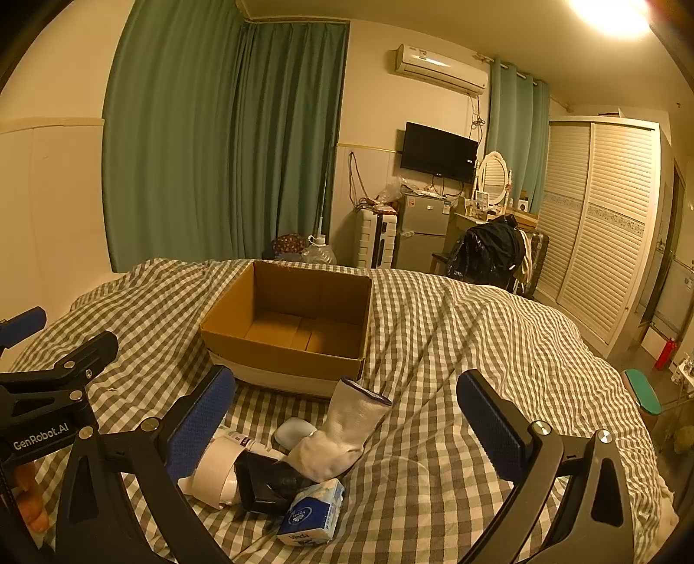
* **the spot at (296, 176) depth (from camera):** 7 feet
* **the spot at (276, 196) depth (from camera):** 7 feet
* **the spot at (324, 185) depth (from camera):** 8 feet
* **the spot at (506, 256) depth (from camera):** 4 feet
* **the spot at (391, 176) depth (from camera):** 7 feet
* **the spot at (469, 358) depth (from camera):** 1 foot
